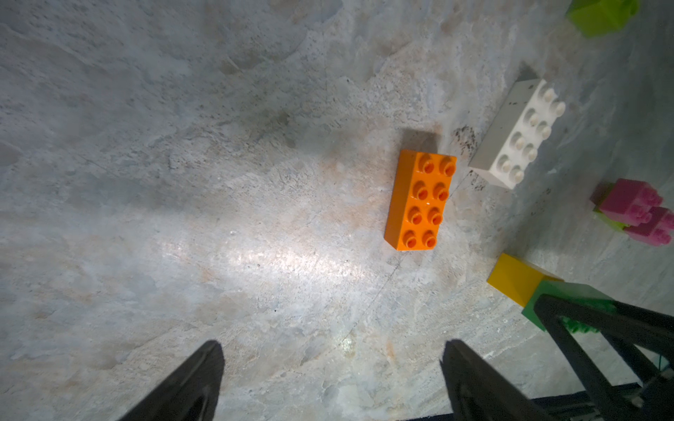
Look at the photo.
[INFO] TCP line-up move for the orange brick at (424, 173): 0.057 metres to the right; 0.044 metres up
